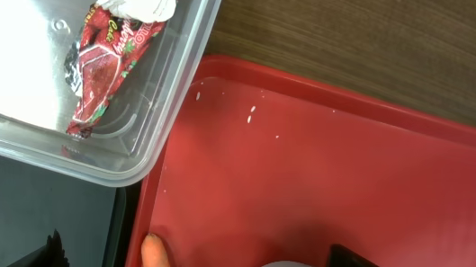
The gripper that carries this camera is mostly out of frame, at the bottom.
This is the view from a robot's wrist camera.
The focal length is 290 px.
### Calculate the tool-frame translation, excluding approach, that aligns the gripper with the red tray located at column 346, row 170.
Shift 14.2 centimetres to the right and 6.0 centimetres down.

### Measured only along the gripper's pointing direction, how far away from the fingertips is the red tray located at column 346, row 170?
Approximately 17.0 centimetres.

